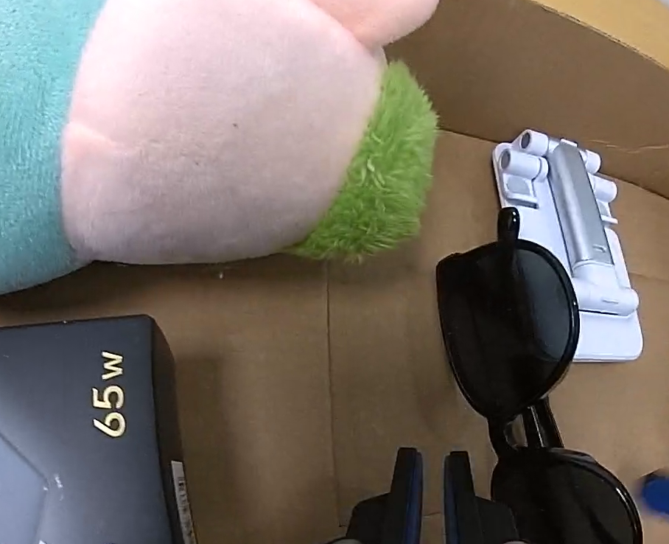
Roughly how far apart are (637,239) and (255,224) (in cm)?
21.5

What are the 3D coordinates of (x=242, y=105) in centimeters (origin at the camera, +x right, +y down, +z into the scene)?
(-2.1, -3.6, 9.2)

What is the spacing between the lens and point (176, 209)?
10.3 centimetres

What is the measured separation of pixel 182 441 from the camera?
0.421ft

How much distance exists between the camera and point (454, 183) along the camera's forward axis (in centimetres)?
19.7

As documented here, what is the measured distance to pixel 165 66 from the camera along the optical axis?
8.5 centimetres

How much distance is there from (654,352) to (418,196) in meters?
0.163

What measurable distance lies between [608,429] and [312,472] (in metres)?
0.130

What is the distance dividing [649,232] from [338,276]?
193 mm

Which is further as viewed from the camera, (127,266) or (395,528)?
(127,266)

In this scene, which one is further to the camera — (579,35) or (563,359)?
(579,35)

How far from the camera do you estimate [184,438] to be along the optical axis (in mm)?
129

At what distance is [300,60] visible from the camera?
93 mm

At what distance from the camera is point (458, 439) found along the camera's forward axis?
148 mm

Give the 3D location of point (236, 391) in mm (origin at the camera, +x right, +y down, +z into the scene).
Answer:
(-32, 37, 139)

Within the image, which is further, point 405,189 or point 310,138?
point 405,189

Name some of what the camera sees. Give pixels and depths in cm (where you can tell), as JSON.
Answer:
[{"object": "phone stand", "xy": [578, 245], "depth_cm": 17.0}, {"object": "fuzzy plush pig", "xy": [150, 105], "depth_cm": 8.7}, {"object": "matte black charger box", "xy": [25, 495]}, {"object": "cardboard box", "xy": [651, 75], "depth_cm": 17.3}]

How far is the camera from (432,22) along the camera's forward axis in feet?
0.535
